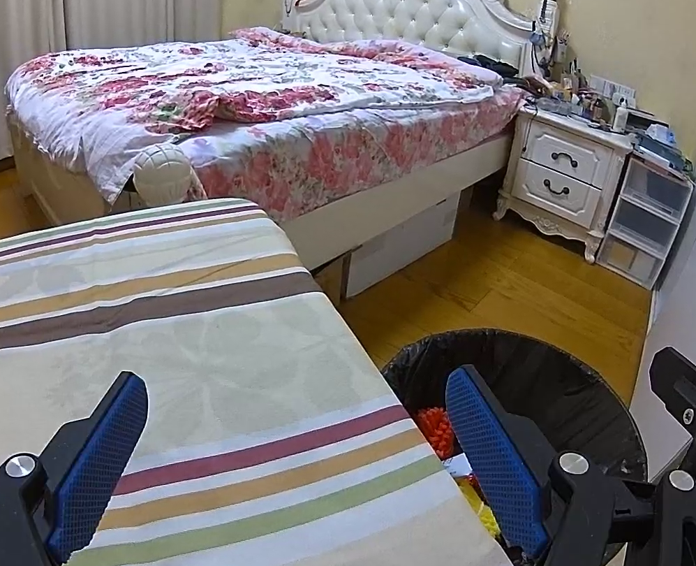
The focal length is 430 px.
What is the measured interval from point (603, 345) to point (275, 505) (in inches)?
56.81

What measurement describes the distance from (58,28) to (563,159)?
2.981 metres

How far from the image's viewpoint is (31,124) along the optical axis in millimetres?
944

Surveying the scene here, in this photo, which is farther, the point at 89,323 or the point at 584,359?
the point at 584,359

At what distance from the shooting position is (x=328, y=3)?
95.53 inches

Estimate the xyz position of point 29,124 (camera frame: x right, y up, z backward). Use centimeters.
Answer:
(-94.7, 47.7, -96.0)

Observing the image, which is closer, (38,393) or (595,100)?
(38,393)

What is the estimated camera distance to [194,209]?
1.482ft

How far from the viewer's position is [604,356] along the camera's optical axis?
1248 mm

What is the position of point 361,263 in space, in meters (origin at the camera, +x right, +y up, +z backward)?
(0.044, 0.059, -1.336)

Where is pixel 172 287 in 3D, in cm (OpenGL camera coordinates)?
(-14.3, -0.5, -33.0)

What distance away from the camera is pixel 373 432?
246 millimetres

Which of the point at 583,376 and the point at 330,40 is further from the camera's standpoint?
the point at 330,40

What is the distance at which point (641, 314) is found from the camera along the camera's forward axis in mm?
1459

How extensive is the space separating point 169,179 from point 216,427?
46.8 cm

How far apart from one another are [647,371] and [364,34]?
2.374 meters

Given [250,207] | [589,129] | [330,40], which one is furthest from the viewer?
[330,40]

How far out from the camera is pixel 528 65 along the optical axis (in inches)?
72.96

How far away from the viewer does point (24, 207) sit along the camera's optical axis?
67.67 inches

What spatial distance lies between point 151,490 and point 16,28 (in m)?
2.948

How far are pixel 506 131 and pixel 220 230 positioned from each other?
1.664 meters

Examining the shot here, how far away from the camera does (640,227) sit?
1566mm

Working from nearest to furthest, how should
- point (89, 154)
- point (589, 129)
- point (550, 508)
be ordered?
point (550, 508), point (89, 154), point (589, 129)
